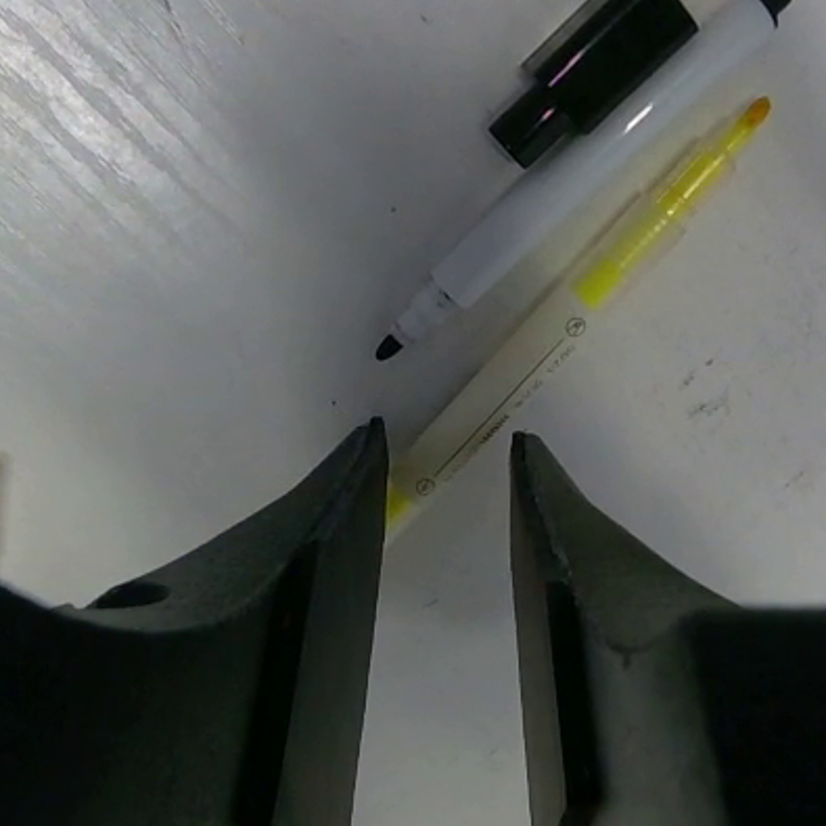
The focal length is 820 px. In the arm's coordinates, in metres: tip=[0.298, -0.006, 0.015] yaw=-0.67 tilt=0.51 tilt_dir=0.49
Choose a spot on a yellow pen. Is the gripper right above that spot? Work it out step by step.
Yellow pen: at (636, 241)
Where the gripper would land: (443, 428)
Offset right in the picture: about 0.035 m
Offset up in the picture: about 0.035 m
Picture right, in the arm's axes = (cos(yaw), sin(yaw)) = (cos(-0.67), sin(-0.67)) = (0.784, -0.621)
Picture up, in the arm's axes = (-sin(yaw), cos(yaw)) = (0.621, 0.784)
Move = offset right * picture right + offset up * picture up = 0.035 * (0.784, -0.621) + 0.035 * (0.621, 0.784) = (0.049, 0.006) m
Goal = tip + move = (0.298, -0.006) + (0.049, 0.006) = (0.347, 0.000) m
Length of the move = sqrt(0.049^2 + 0.006^2) = 0.049 m
Lined up (within 0.02 m)? 0.049 >= 0.02, so no
